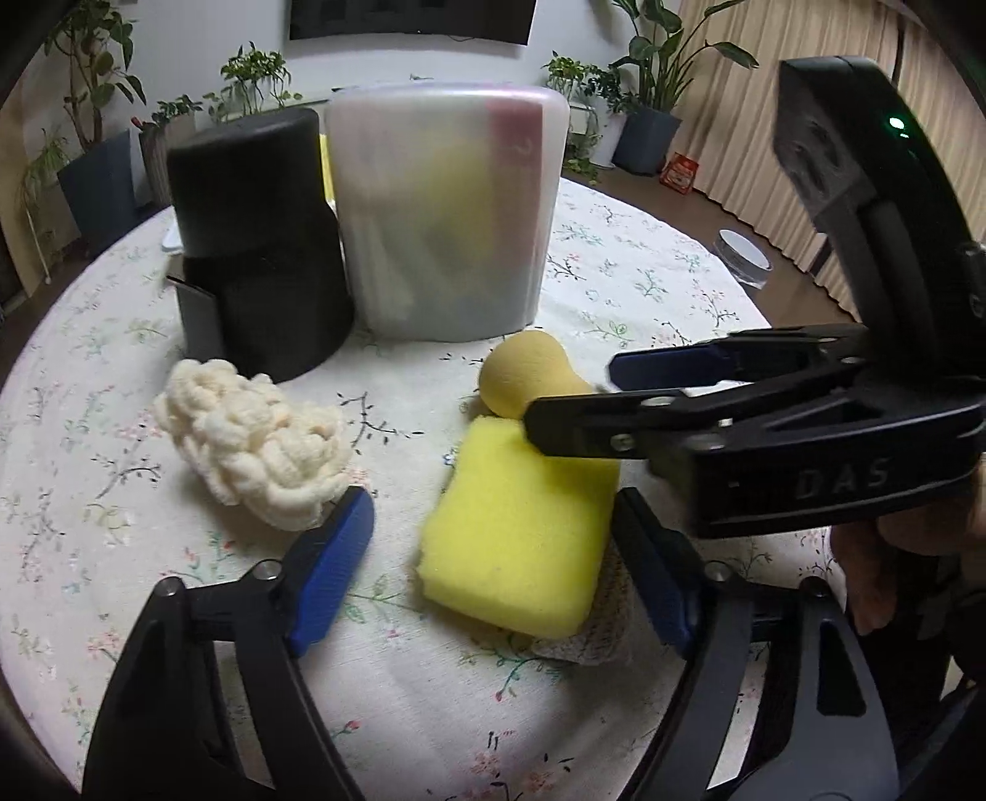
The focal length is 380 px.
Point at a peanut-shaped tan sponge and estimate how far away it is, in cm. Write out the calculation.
Position in the image: (524, 376)
Endpoints: (478, 391), (568, 357)
Size in pixels = √((568 − 478)² + (391 − 357)²) = 96 px
Physical size ≈ 3.9 cm
Depth = focal length × physical size ÷ size in pixels = 380 × 3.9 ÷ 96 = 15.4 cm
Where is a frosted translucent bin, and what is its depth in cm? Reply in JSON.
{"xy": [444, 215], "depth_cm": 14.2}
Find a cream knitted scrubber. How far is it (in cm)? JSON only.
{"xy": [259, 437], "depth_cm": 9.0}
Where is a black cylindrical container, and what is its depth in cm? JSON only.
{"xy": [259, 246], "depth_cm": 11.7}
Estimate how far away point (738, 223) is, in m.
2.126
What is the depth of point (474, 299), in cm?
17.8
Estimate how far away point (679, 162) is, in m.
2.100
